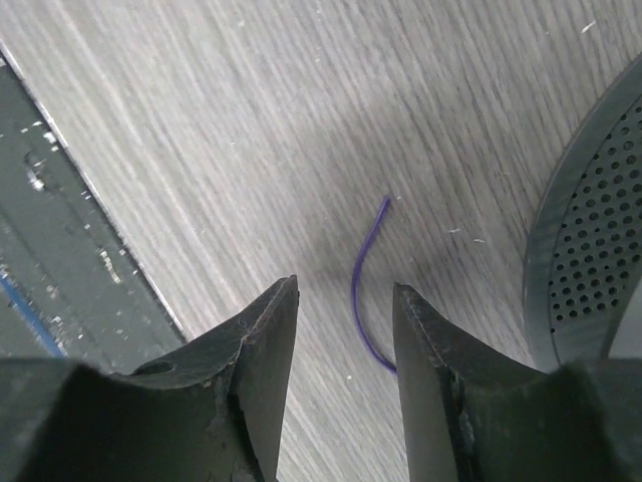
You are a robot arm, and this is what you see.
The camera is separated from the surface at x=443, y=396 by 0.06 m.
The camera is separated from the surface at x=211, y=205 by 0.16 m.
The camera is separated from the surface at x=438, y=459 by 0.07 m.
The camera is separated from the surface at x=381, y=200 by 0.15 m.
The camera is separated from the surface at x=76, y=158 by 0.17 m.
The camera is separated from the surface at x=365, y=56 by 0.13 m.
